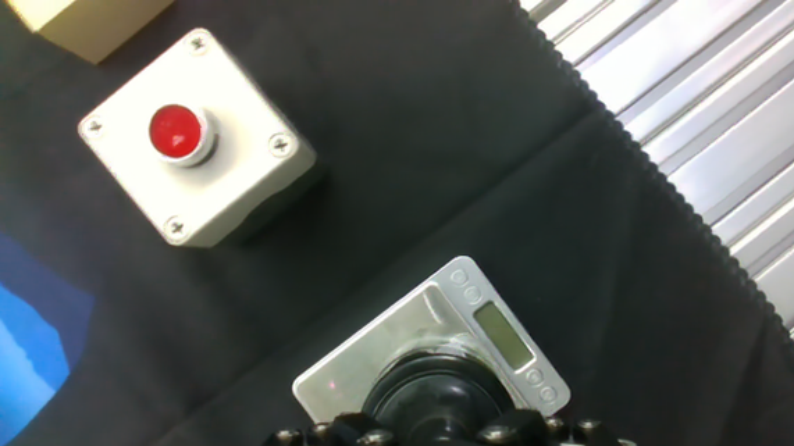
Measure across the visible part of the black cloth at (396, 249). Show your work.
Real span ≈ 40.9 cm
Edge pixels: (28, 249), (724, 250)
Span in the image = sqrt((724 - 28)^2 + (250 - 249)^2) = 696 px
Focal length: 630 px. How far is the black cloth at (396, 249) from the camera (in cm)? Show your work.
Depth = focal length * real span / span in the image = 630 * 40.9 / 696 = 37.0 cm
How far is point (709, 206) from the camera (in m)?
0.378
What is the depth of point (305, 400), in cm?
35.8
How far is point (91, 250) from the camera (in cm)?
36.8
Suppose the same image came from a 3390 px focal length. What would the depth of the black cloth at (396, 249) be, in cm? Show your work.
Depth = focal length * real span / span in the image = 3390 * 40.9 / 696 = 199.2 cm
